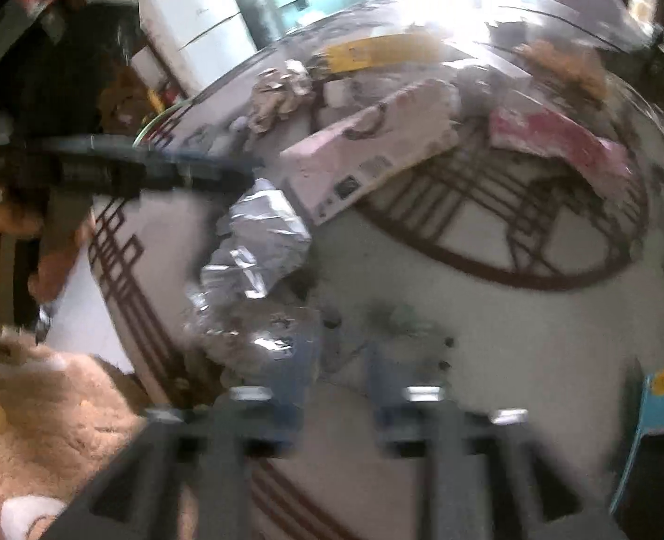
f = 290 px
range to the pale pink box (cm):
22.3
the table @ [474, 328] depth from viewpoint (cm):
18.1
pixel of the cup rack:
No cup rack in this image
